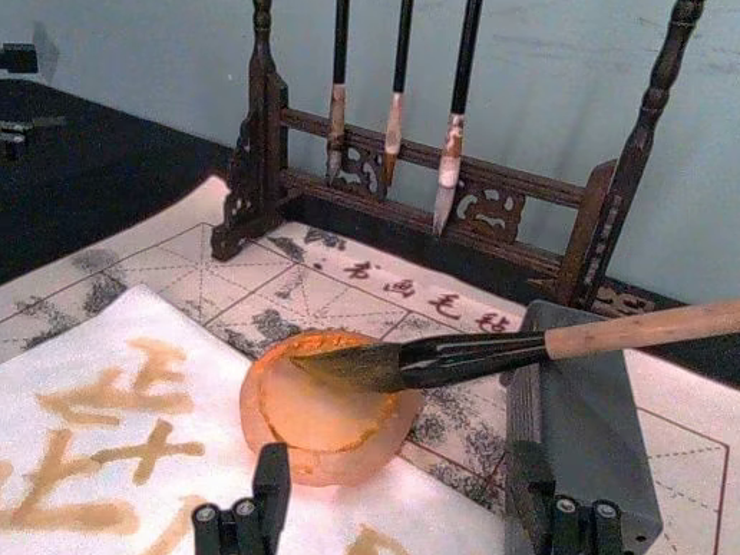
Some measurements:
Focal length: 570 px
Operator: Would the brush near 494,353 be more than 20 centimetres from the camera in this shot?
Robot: Yes
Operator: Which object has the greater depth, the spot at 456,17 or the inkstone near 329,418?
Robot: The spot at 456,17
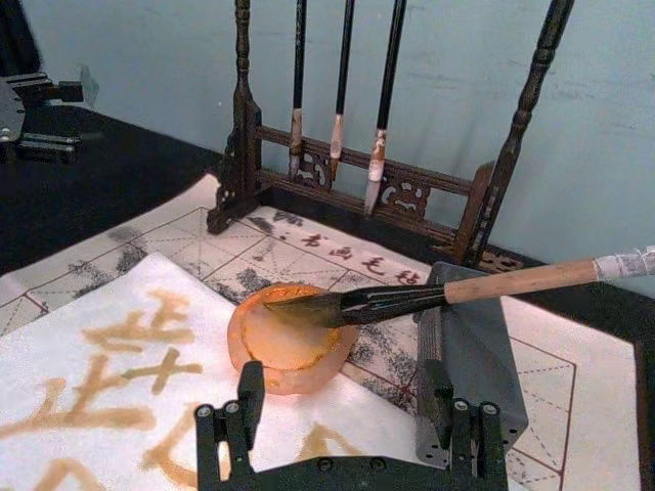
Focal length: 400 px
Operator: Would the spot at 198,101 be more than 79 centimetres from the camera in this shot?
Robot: No
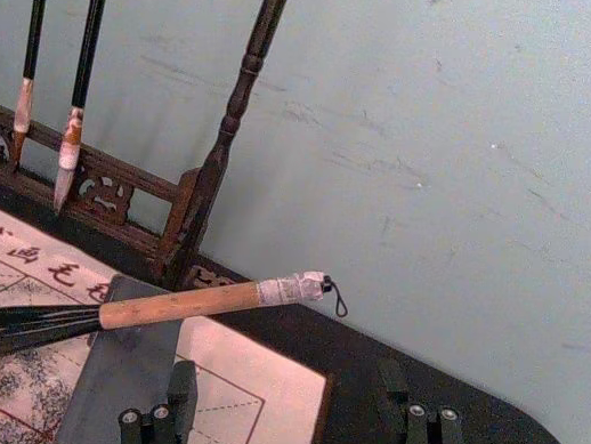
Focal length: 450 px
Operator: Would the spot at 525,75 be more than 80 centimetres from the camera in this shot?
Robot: No
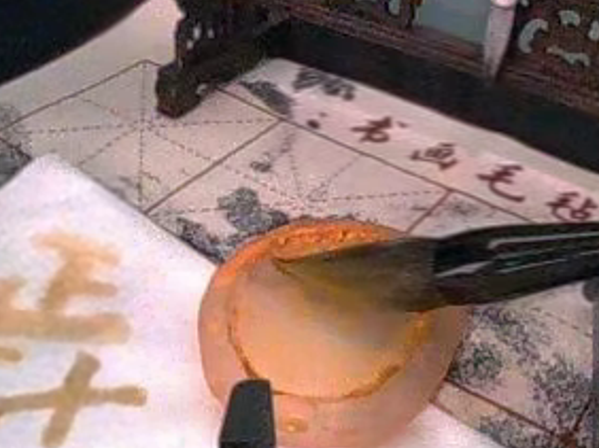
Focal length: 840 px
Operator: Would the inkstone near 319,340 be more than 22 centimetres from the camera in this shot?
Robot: Yes
